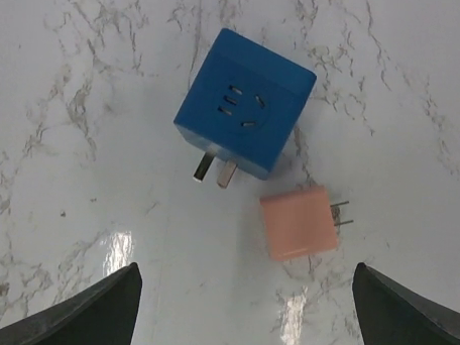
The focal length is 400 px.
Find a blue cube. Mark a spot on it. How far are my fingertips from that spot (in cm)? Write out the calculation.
Where the fingertips would meet: at (245, 277), depth ≈ 14.9 cm
Blue cube: at (242, 107), depth ≈ 21.2 cm
Ahead = object depth − fingertip depth = 21.2 − 14.9 = 6.3 cm
Right of the fingertips ≈ -0.2 cm
Down from the fingertips ≈ -8.2 cm
Total distance = √(ahead² + right² + down²) = √(6.3² + (-0.2)² + (-8.2)²) = 10.3 cm
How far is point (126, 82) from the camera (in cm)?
26.6
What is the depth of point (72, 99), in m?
0.265
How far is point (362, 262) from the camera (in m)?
0.269
